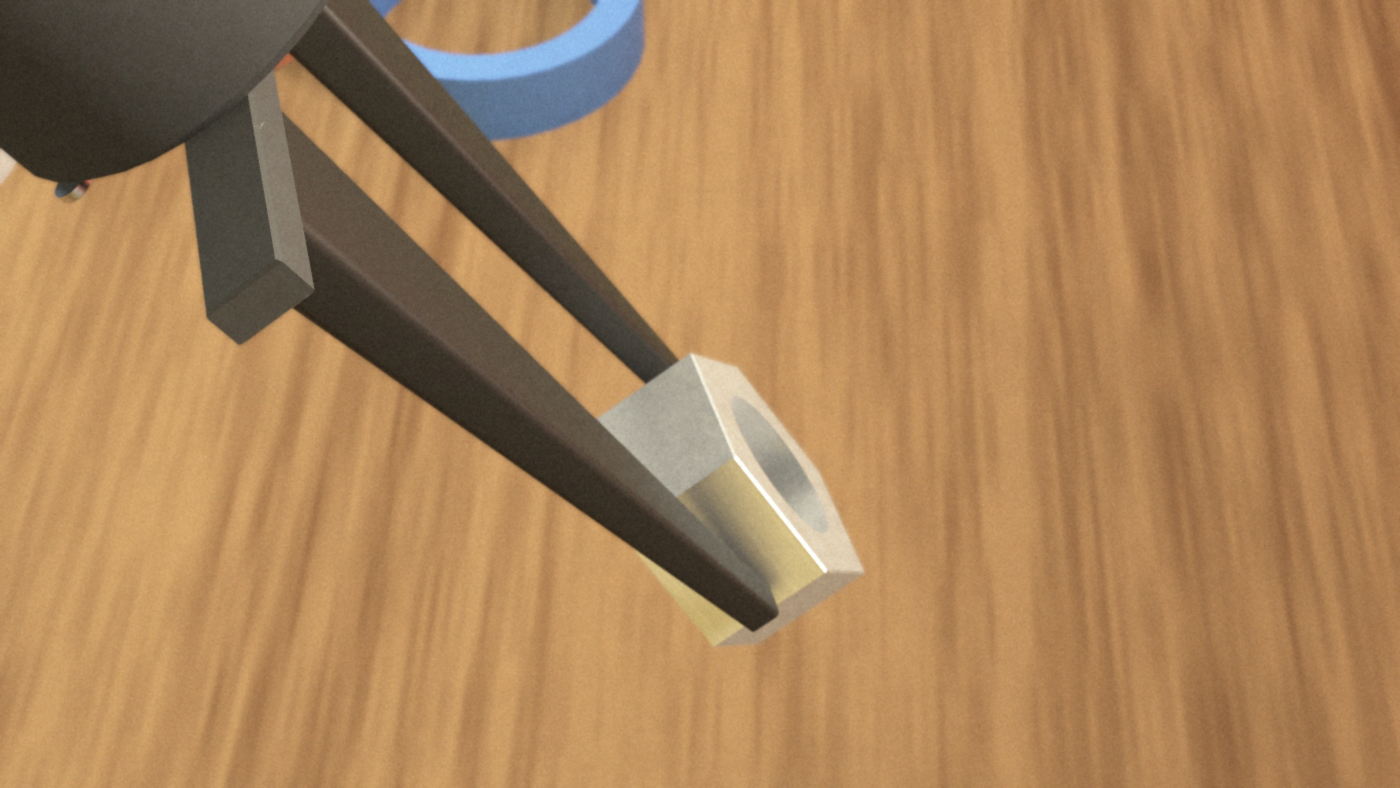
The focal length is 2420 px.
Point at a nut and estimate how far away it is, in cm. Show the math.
Position in the image: (736, 490)
Endpoints: (640, 388), (800, 615)
Span in pixels = sqrt((800 - 640)^2 + (615 - 388)^2) = 278 px
Actual span: about 4.2 cm
Distance = focal length * actual span / span in pixels = 2420 * 4.2 / 278 = 36.6 cm
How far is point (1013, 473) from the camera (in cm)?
64.8
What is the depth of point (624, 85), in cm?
76.4
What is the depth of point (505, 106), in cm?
73.7
